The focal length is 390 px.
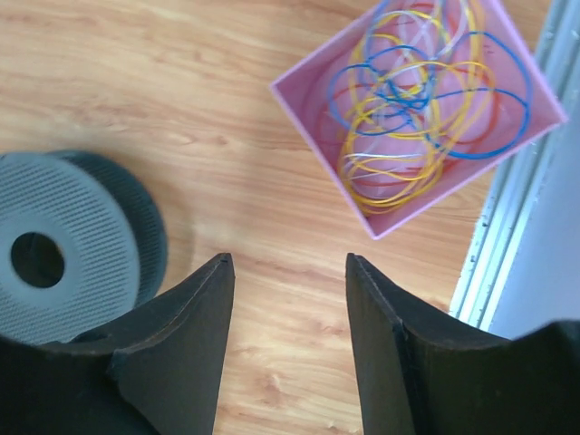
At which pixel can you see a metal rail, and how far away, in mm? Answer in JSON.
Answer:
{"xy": [507, 208], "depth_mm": 405}

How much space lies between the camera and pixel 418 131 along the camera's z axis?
357 mm

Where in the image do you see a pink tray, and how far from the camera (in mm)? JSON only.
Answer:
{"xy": [308, 91], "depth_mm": 363}

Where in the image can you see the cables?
(417,95)

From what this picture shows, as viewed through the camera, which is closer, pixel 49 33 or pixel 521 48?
pixel 521 48

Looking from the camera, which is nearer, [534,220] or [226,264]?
[226,264]

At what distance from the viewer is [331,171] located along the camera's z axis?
0.308 meters

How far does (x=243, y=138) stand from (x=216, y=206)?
75mm

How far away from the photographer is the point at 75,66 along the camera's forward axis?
1.258 feet

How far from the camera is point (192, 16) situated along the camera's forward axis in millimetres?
364

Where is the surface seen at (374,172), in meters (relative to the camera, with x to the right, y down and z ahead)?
(0.081, -0.043, 0.371)

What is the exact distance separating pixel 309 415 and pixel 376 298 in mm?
399

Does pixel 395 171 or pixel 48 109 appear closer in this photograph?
pixel 395 171

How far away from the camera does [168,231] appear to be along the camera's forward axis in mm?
409

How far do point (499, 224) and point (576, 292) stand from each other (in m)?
0.099

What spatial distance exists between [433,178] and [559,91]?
0.178 m

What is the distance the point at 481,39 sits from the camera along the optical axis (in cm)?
30.6

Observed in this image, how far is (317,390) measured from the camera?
1.414 ft

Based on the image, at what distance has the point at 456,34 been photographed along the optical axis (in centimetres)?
31.3

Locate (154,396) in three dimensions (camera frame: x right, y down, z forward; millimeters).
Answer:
(-23, 30, 65)
